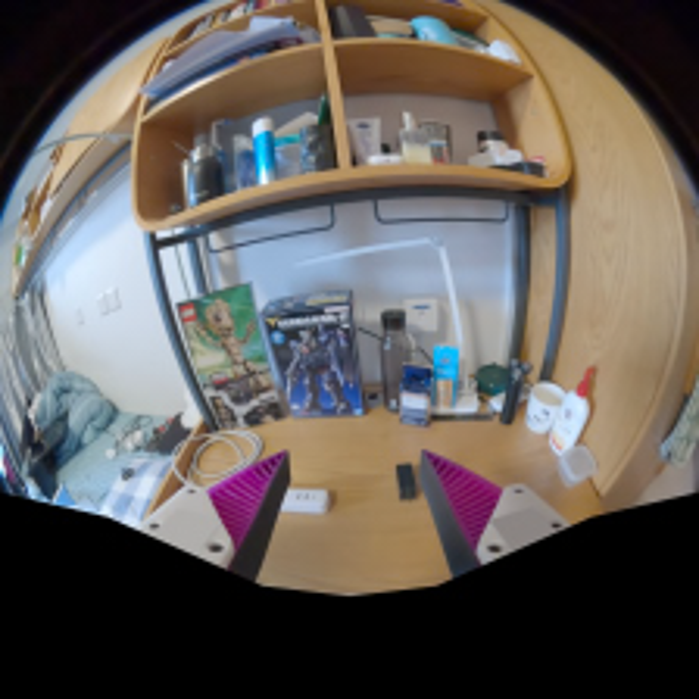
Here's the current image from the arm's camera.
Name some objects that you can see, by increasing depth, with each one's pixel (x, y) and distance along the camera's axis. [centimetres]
- blue spray can: [263, 132]; 32.2 cm
- dark water bottle: [207, 182]; 37.3 cm
- clear plastic container: [288, 157]; 38.8 cm
- white glue bottle: [572, 416]; 39.0 cm
- white power strip: [298, 500]; 43.9 cm
- black rectangular object: [404, 475]; 45.5 cm
- white mug: [544, 400]; 47.9 cm
- blue box: [444, 357]; 56.5 cm
- blue robot model box: [313, 344]; 58.1 cm
- dark water bottle: [397, 347]; 60.0 cm
- white desk lamp: [466, 400]; 63.4 cm

